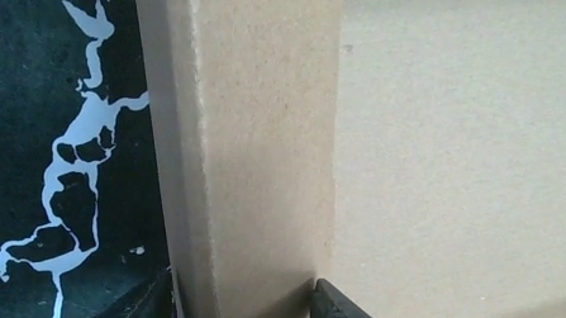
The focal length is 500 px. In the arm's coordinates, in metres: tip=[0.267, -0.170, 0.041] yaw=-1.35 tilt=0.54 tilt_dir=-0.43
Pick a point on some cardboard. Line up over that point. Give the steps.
Cardboard: at (412, 120)
Spot straight below the gripper: (238, 288)
Offset right in the picture ≈ 0.070 m
Offset up in the picture ≈ 0.040 m
Picture right, in the arm's axes = (cos(yaw), sin(yaw)) = (cos(-1.35), sin(-1.35)) = (0.219, -0.976)
Picture up, in the arm's axes = (-sin(yaw), cos(yaw)) = (0.976, 0.219)
Move = offset right × picture right + offset up × picture up = 0.070 × (0.219, -0.976) + 0.040 × (0.976, 0.219) = (0.054, -0.060) m
Target = tip + move = (0.267, -0.170) + (0.054, -0.060) = (0.321, -0.230) m
Length of the move = √(0.054² + (-0.060)²) = 0.081 m
Lined up already (within 0.02 m)? 0.081 ≥ 0.02, so no
